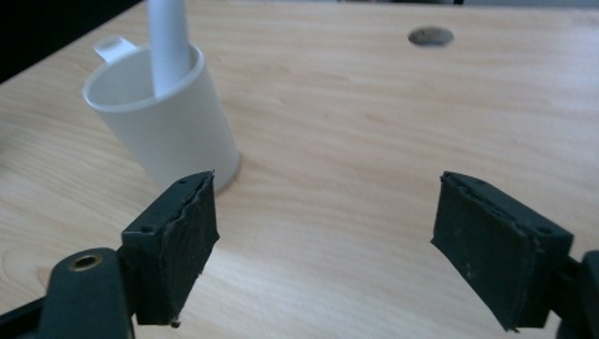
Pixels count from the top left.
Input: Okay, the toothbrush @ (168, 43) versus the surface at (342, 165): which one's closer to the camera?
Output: the toothbrush @ (168, 43)
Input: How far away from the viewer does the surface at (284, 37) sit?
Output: 40.5 centimeters
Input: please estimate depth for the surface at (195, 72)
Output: 18.8 centimeters
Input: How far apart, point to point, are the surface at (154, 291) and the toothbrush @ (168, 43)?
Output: 17.3 centimeters
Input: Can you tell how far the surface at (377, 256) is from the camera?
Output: 19.2 centimeters
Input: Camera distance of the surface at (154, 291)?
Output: 6.6 centimeters
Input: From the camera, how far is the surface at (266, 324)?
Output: 17.6 centimeters
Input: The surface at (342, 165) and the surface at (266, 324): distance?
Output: 12.7 centimeters
